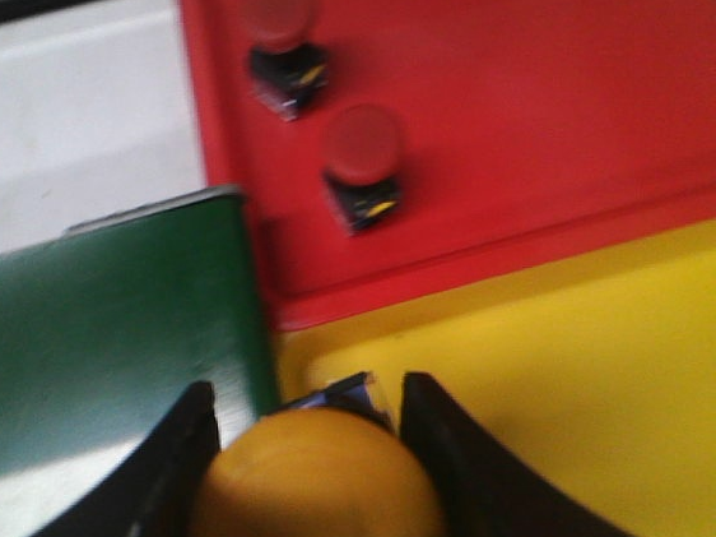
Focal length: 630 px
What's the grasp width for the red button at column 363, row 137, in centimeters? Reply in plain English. From the image, the width of the red button at column 363, row 137 is estimated at 3 cm.
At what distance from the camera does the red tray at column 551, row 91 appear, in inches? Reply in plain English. The red tray at column 551, row 91 lies at roughly 14 in from the camera.
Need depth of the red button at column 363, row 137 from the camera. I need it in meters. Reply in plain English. The depth of the red button at column 363, row 137 is 0.28 m.
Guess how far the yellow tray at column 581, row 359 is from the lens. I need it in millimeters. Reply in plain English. The camera sees the yellow tray at column 581, row 359 at a depth of 325 mm.
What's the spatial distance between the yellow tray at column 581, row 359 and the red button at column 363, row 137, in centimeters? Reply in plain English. The estimated distance from the red button at column 363, row 137 to the yellow tray at column 581, row 359 is 16 cm.
